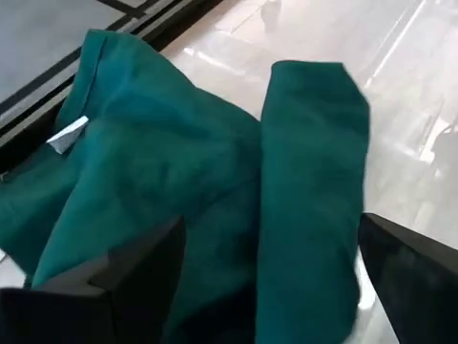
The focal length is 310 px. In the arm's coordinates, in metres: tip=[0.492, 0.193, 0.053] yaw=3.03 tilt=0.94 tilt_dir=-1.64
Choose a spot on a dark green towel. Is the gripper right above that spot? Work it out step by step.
Dark green towel: at (172, 156)
Spot straight below the gripper: (274, 272)
Gap right in the image: about -0.045 m
Gap up in the image: about 0.038 m
Image right, in the arm's axes = (cos(yaw), sin(yaw)) = (cos(3.03), sin(3.03)) = (-0.994, 0.111)
Image up, in the arm's axes = (-sin(yaw), cos(yaw)) = (-0.111, -0.994)
Move = gap right * image right + gap up * image up = -0.045 * (-0.994, 0.111) + 0.038 * (-0.111, -0.994) = (0.041, -0.043) m
New position = tip + move = (0.492, 0.193) + (0.041, -0.043) = (0.533, 0.150) m
Distance to move = sqrt(0.041^2 + (-0.043)^2) = 0.059 m
Lined up (within 0.02 m)? 0.059 >= 0.02, so no
